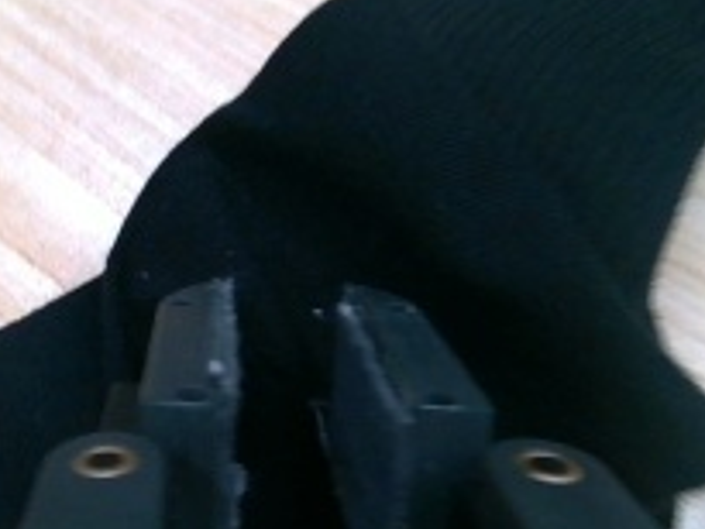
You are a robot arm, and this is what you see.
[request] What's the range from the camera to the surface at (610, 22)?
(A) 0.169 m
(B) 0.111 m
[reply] A
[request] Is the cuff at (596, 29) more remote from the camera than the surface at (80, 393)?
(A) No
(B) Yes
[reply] B
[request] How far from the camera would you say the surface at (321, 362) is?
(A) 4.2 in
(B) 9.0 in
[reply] A
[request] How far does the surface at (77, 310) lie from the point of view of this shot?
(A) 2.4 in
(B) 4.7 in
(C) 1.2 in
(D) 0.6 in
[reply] B
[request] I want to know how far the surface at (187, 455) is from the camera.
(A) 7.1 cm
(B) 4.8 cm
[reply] A
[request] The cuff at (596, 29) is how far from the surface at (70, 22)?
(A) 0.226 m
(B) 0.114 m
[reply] B
